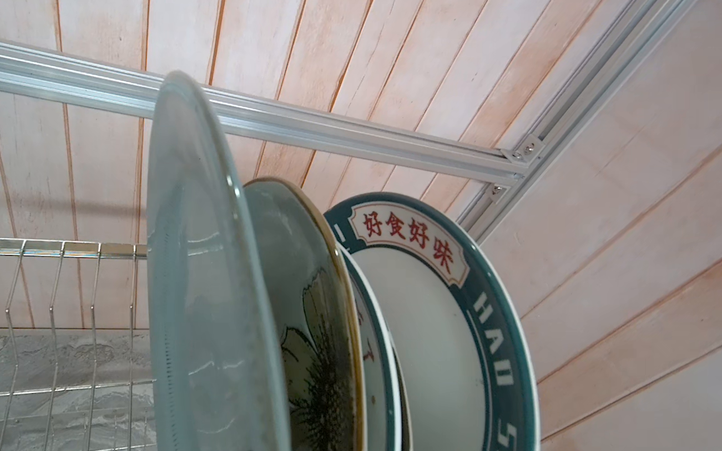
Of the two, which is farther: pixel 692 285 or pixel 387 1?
pixel 692 285

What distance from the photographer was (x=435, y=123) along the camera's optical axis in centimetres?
51.2

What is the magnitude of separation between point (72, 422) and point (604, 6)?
76.8 centimetres

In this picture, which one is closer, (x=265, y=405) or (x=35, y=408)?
(x=265, y=405)

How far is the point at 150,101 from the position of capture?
0.324 meters

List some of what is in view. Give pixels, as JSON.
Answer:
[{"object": "grey plate", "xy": [203, 305]}]

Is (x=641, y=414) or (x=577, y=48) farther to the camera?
(x=577, y=48)

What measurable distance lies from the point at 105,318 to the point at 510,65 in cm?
63.5

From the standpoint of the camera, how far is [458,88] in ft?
1.618

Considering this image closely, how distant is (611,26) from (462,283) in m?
0.441

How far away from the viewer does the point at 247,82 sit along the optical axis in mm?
391

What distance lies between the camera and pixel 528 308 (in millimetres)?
573

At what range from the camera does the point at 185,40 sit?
0.345 meters

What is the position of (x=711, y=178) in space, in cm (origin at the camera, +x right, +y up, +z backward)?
(32.1, 3.7, -45.0)

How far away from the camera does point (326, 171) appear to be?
19.62 inches

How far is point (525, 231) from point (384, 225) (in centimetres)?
42.5

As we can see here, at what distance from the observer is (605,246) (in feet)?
1.673

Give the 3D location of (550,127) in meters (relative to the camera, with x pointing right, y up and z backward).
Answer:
(0.225, 0.111, -0.547)
